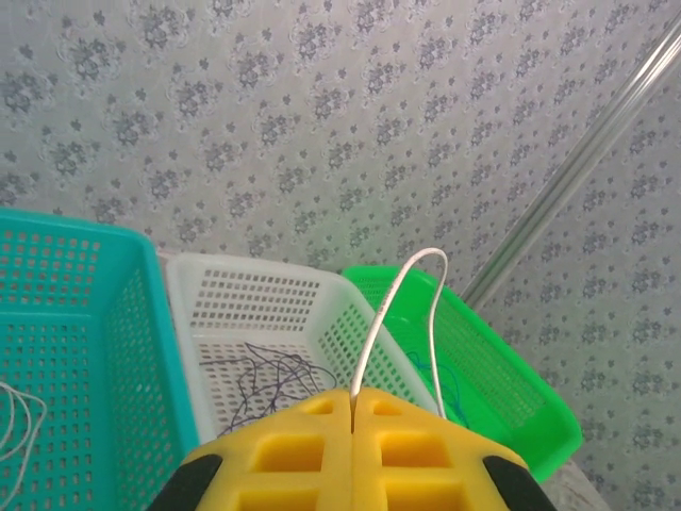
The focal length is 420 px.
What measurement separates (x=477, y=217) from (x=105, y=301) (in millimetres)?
686

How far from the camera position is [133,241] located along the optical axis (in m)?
0.448

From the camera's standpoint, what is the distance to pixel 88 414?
378 millimetres

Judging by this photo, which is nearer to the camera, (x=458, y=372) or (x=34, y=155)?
(x=34, y=155)

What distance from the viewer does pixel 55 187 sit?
543 mm

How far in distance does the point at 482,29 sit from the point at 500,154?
23.7cm

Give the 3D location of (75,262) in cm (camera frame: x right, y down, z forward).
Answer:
(-28.4, 0.7, 43.4)

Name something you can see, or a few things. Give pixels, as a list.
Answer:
- white cable (424, 252)

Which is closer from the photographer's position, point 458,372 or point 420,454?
point 420,454

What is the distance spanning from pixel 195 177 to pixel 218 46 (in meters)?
0.181

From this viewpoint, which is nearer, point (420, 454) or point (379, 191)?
point (420, 454)

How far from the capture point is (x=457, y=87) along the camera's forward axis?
2.184 ft

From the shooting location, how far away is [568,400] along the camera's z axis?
790 millimetres

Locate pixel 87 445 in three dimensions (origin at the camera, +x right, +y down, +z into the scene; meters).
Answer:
(-0.224, 0.164, 0.358)

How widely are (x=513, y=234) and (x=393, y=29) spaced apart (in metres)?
0.535

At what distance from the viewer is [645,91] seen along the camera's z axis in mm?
767

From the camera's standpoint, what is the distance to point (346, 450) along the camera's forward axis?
65mm

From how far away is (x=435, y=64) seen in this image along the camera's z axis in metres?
0.629
